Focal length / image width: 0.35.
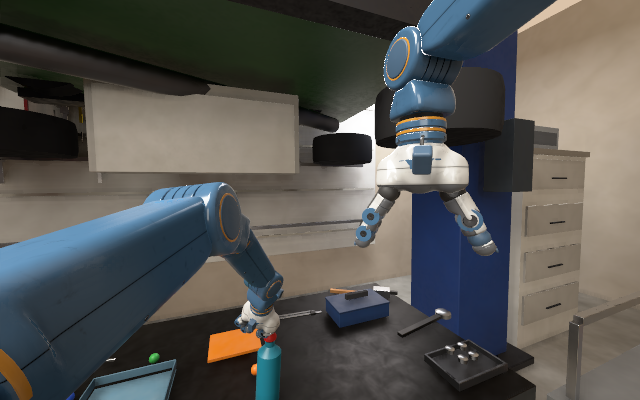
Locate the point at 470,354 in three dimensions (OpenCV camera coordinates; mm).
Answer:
(513, 527, 826)

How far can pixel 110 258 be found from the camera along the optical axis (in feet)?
0.493

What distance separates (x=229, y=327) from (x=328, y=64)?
1.616m

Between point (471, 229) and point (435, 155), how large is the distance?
0.096 meters

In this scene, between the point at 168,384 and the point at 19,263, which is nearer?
the point at 19,263

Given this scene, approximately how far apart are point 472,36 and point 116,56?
1.791 m

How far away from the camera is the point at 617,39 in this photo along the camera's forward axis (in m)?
2.847

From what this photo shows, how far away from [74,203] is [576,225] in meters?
4.768

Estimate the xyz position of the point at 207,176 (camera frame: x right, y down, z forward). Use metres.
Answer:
(-1.239, -0.259, 2.669)

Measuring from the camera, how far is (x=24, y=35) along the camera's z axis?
1104 mm

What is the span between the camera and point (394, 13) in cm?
106.6

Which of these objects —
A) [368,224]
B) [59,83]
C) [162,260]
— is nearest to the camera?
[162,260]

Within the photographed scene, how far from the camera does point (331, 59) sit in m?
1.536

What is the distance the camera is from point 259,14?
1.127m

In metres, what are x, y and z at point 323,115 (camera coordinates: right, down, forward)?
(0.036, -0.859, 2.463)

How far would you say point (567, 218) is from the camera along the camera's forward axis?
7.421 feet

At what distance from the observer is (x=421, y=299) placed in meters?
2.132

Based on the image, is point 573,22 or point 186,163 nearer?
point 186,163

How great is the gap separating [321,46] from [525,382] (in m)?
1.707

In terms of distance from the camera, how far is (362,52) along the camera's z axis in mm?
1459

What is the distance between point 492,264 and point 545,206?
804mm

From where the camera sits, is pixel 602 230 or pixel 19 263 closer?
pixel 19 263

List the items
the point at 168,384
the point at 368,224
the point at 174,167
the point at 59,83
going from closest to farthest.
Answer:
the point at 368,224 < the point at 168,384 < the point at 174,167 < the point at 59,83
